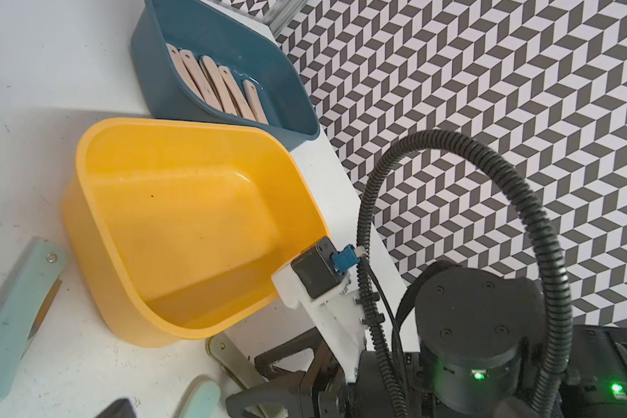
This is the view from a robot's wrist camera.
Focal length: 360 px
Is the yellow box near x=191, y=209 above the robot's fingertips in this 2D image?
Yes
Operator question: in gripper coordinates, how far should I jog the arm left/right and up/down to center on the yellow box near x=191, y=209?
Left: 10.9 centimetres, down: 8.3 centimetres
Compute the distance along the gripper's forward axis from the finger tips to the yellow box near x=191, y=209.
26.4 centimetres
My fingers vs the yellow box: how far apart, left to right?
Left: 10.9 centimetres
